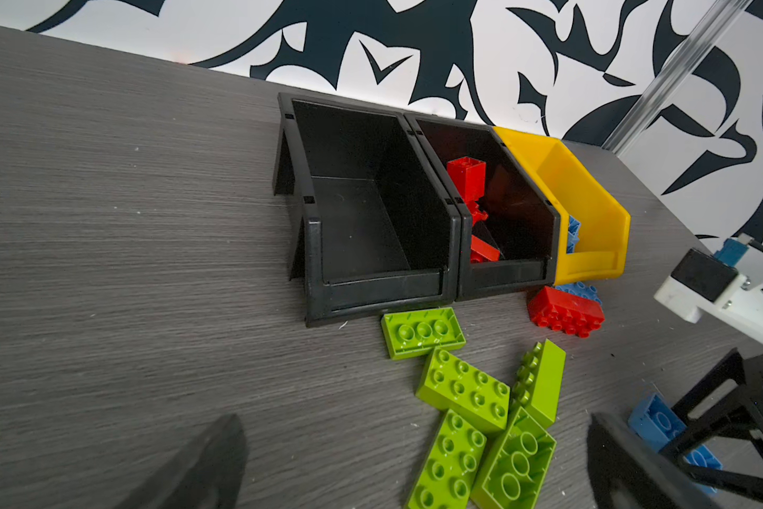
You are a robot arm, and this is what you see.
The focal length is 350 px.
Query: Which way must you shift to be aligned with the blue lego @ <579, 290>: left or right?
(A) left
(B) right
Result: (B)
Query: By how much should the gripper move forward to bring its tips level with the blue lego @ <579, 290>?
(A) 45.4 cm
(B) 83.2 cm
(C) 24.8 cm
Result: (C)
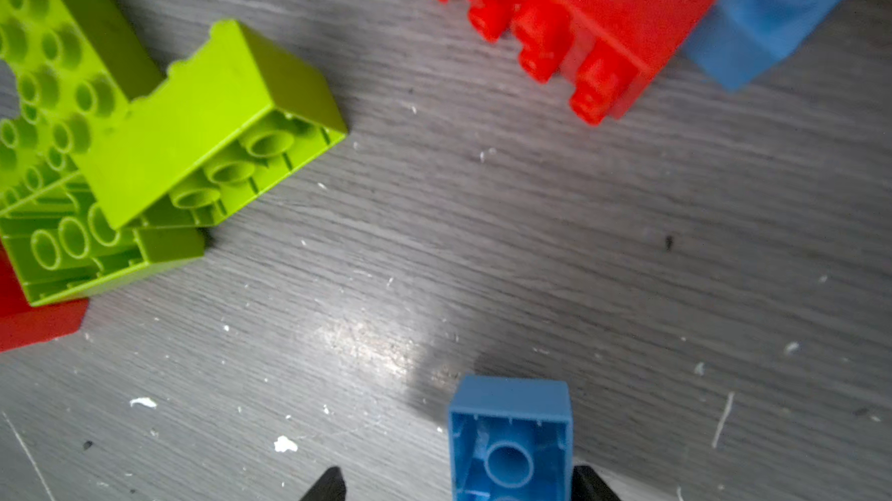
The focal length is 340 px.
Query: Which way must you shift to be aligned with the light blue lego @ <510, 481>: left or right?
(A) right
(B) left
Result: (A)
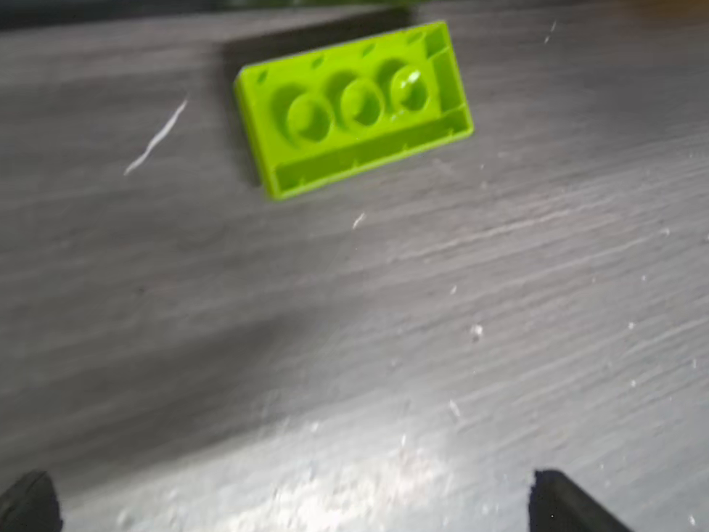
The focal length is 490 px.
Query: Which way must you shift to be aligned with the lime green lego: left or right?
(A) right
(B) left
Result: (A)
